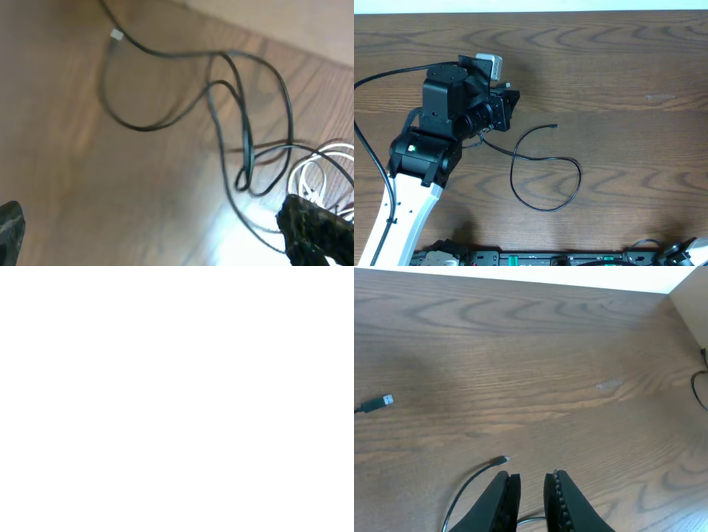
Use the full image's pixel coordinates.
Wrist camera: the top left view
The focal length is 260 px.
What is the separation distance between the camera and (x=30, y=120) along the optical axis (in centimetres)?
39.9

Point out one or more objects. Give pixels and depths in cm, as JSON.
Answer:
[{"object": "white coil", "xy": [336, 169], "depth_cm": 37.6}]

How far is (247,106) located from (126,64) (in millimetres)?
192

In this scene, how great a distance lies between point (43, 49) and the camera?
0.40 meters

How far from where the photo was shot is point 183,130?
0.39m

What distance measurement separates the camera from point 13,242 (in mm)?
81

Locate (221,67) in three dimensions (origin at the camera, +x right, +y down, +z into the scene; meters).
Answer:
(0.063, -0.096, 0.382)

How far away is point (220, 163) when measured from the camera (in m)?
0.39

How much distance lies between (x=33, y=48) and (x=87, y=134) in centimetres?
17.2

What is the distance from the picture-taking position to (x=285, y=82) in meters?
0.38

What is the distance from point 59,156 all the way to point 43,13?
0.780 ft

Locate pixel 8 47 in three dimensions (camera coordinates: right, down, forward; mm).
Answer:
(-286, -146, 398)

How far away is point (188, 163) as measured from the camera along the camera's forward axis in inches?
15.27

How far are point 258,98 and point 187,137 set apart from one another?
0.12m

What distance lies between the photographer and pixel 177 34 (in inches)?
15.10
